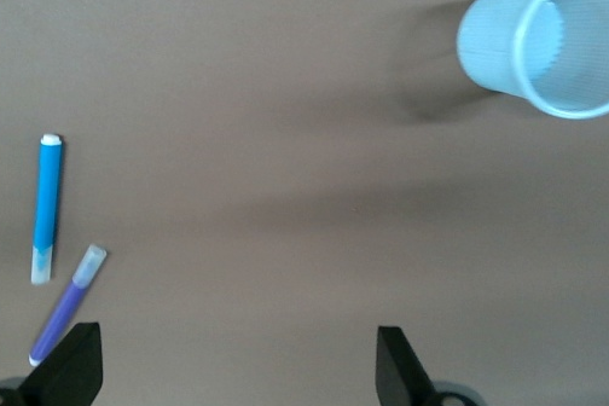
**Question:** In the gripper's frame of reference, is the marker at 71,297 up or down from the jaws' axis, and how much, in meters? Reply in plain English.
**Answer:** The TCP, moving up or down in the gripper's frame to center on the marker at 71,297, needs to go 0.085 meters down.

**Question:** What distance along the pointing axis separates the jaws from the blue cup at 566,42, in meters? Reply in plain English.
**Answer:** The approach depth from the fingertips to the blue cup at 566,42 is about 0.209 meters.

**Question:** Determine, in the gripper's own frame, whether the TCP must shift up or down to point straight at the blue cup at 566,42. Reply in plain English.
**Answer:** For pointing at the blue cup at 566,42, the required vertical shift in the gripper's own frame is up.

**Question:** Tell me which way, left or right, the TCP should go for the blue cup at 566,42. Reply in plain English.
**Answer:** Measured against the claw, the blue cup at 566,42 lies right.

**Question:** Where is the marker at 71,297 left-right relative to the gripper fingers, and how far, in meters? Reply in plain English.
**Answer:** The left/right displacement of the marker at 71,297 relative to the tool tip is 0.167 meters left.

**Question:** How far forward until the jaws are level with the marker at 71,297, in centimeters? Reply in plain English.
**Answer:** Counting only the direction the gripper points, the marker at 71,297 is ahead of the jaw tips by 24.2 centimeters.

